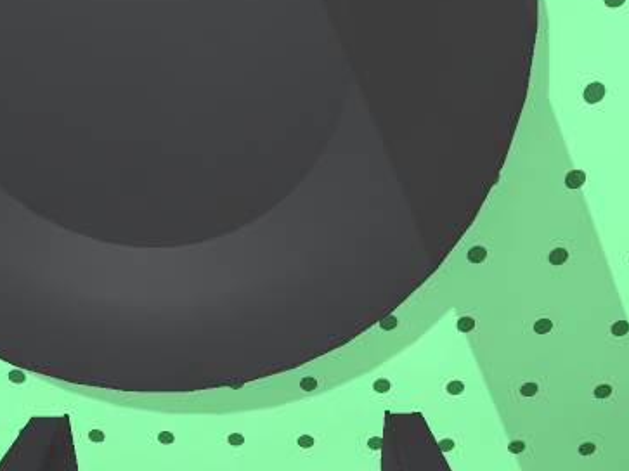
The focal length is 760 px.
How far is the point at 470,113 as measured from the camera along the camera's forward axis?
0.248 metres

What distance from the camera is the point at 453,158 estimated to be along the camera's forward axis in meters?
0.254

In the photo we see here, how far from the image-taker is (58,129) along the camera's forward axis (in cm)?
26.0

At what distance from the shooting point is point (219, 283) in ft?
0.918

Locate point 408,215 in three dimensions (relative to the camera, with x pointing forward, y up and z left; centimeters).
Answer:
(26.3, 0.6, -3.2)

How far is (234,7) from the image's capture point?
0.246 meters

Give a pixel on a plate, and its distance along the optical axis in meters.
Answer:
(136,106), 0.258 meters

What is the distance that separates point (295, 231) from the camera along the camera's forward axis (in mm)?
274

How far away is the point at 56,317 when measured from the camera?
0.277 m

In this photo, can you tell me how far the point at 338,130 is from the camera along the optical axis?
10.35 inches
